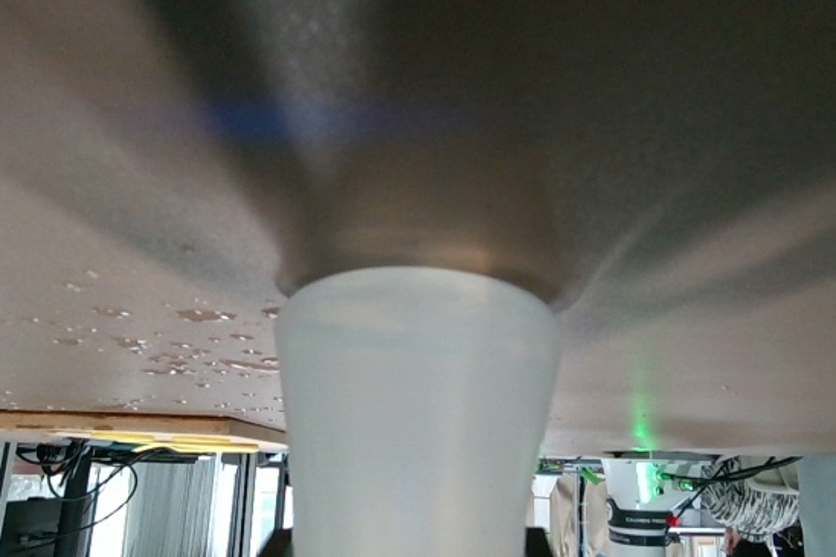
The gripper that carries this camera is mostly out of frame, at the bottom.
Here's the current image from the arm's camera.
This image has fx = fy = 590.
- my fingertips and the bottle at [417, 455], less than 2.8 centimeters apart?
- no
